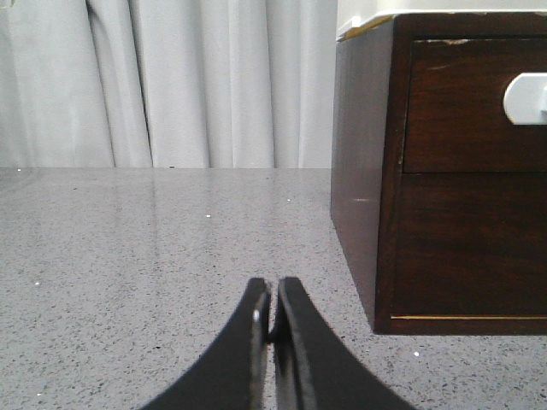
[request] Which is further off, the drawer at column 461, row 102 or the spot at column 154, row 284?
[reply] the spot at column 154, row 284
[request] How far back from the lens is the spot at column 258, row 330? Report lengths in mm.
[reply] I'd estimate 84 mm.
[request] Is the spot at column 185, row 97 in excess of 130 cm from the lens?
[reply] Nope
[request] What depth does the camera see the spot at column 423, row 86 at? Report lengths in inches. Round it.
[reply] Looks like 10 in.
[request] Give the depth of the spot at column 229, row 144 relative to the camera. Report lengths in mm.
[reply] Somewhere near 786 mm.
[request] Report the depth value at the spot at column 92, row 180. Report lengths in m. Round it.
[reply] Maybe 0.71 m.
